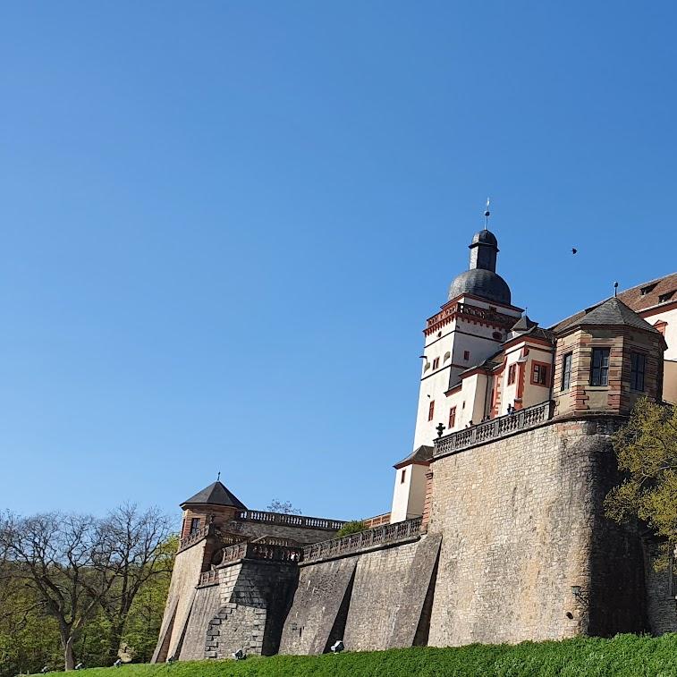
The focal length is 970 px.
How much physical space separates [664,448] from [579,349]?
15.2 feet

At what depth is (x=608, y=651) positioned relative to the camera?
22.3m

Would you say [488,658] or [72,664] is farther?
[72,664]

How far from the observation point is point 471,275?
64.2 m

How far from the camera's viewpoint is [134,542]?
6631 cm

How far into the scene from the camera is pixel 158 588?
6369 cm

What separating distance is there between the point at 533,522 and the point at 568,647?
5653 mm

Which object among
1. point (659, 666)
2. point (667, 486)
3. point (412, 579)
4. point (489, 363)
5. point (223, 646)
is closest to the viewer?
point (659, 666)

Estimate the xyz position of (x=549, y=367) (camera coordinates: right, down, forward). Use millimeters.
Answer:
(10659, 1445, 49219)

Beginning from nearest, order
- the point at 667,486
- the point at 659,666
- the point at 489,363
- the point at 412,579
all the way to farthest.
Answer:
the point at 659,666
the point at 667,486
the point at 412,579
the point at 489,363

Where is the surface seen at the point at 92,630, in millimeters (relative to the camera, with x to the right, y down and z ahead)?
(-15520, 18398, 61500)

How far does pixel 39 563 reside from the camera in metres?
60.6

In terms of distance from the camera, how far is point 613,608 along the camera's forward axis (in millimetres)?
26250

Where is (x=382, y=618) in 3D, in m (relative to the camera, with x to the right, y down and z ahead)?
(1.61, 10.28, 35.78)

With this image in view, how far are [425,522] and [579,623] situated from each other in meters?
10.0

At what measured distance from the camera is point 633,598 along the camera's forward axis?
2653 centimetres

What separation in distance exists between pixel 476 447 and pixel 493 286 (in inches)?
1244

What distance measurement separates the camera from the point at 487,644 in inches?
1109

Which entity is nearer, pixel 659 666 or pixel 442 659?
pixel 659 666

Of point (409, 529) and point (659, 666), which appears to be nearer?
point (659, 666)

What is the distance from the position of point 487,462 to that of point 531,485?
2875 mm

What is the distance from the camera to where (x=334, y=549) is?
42.2 metres

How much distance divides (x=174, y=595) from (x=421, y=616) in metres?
26.8
